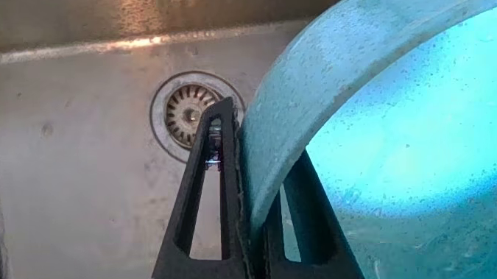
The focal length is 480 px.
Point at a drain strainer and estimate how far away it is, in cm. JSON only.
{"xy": [193, 91], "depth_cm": 57.0}
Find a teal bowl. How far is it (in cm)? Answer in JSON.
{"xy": [481, 137], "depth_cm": 16.2}
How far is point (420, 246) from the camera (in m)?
0.174
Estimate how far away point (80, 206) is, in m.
0.511
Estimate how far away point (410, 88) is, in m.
0.153
